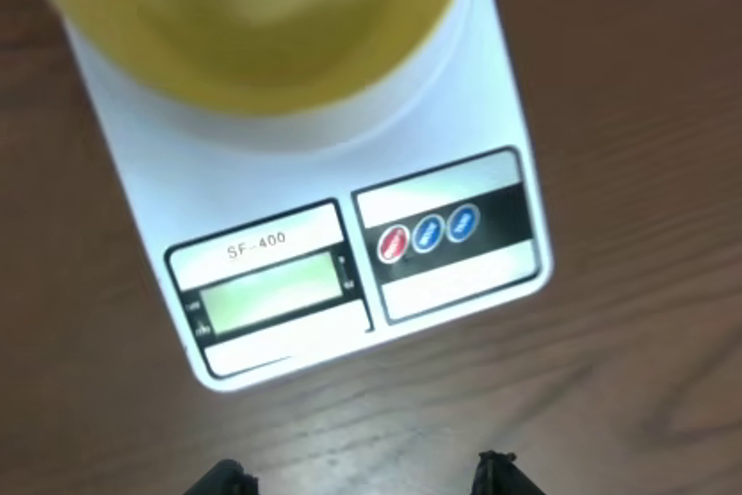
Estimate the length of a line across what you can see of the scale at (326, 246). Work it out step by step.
Physical span: about 15.1 cm
Edges: (134, 213), (522, 116)
Apparent span = sqrt((522 - 134)^2 + (213 - 116)^2) = 400 px
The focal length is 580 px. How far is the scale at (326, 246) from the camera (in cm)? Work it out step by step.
Depth = focal length * physical span / apparent span = 580 * 15.1 / 400 = 21.9 cm
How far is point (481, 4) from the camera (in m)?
0.215
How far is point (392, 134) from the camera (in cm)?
21.7
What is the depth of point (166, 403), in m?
0.242
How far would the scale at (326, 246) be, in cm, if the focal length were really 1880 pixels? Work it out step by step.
Depth = focal length * physical span / apparent span = 1880 * 15.1 / 400 = 71.0 cm
